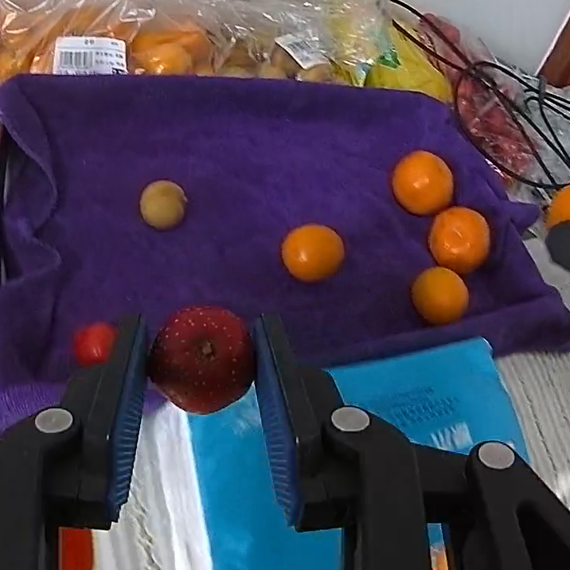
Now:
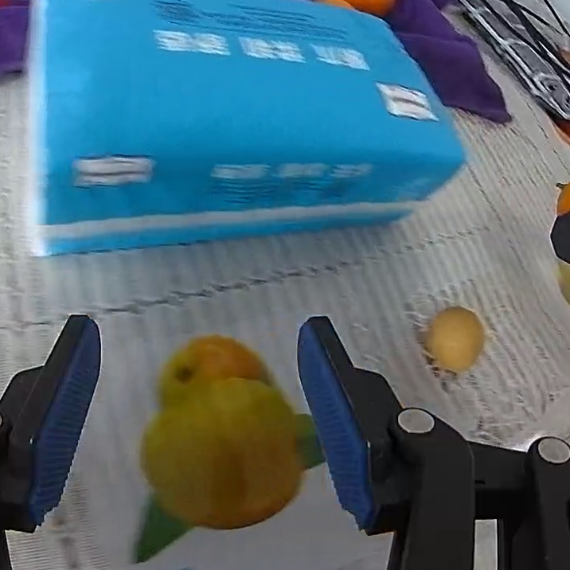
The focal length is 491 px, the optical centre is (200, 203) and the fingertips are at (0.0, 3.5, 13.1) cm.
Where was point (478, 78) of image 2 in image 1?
[557, 322]
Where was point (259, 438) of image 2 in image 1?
out of view
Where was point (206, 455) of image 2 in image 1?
out of view
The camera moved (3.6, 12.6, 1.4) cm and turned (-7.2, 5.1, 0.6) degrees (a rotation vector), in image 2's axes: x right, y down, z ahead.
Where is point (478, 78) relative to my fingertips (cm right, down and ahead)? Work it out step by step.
Same point in image 1: (557, 322)
Lens distortion: too large to triangulate
Estimated depth ~ 27.8 cm
Right of the camera ~ 18.3 cm
Down from the camera ~ -8.3 cm
Offset = (right, down, depth) - fingertips = (18.3, -8.3, 27.8) - (0.0, 3.5, 13.1) = (18.3, -11.8, 14.7) cm
Would the fingertips close on that exact spot? no
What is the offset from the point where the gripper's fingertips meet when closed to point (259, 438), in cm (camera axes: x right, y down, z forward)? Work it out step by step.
Same point in image 1: out of view, so can't triangulate
Estimated depth ~ 14.4 cm
Right of the camera ~ 1.9 cm
Down from the camera ~ 7.5 cm
Offset = (right, down, depth) - fingertips = (1.9, 7.5, 14.4) - (0.0, 3.5, 13.1) = (1.9, 4.0, 1.3) cm
Would the fingertips close on that exact spot? no
